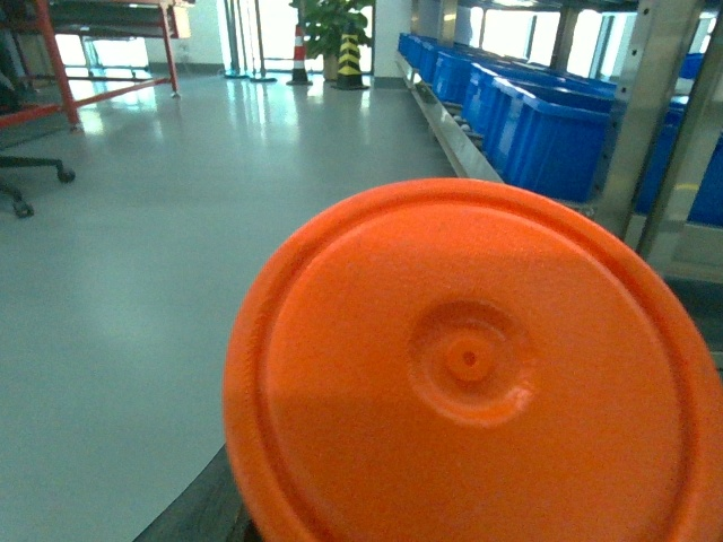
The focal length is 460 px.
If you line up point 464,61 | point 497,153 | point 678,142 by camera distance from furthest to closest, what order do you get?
point 464,61 > point 497,153 > point 678,142

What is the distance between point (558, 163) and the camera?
798 mm

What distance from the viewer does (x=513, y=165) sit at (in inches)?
34.86

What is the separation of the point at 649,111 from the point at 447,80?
1040 millimetres

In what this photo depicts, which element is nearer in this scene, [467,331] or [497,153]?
[467,331]

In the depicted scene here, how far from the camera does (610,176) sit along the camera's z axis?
0.710m

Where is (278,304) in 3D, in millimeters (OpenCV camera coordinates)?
(-14, 3, 68)

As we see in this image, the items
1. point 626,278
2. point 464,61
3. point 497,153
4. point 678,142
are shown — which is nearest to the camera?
point 626,278

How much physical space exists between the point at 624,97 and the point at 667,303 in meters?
0.745

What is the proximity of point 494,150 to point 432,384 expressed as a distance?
103.1cm

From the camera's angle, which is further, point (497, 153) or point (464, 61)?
point (464, 61)

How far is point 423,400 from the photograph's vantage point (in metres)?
0.068

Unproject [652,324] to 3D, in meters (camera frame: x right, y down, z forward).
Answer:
(0.042, 0.006, 0.066)

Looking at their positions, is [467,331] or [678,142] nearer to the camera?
[467,331]

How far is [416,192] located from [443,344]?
0.077 feet

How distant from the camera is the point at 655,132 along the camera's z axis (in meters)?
0.685

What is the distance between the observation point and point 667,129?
2.468 feet

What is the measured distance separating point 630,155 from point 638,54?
0.141 meters

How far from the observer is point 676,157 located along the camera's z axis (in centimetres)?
65.7

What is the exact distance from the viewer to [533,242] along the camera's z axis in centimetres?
6.7

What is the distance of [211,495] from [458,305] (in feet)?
0.157

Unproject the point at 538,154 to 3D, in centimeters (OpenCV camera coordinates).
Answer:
(29.9, -22.6, 80.1)

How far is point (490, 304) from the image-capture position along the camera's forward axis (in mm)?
69
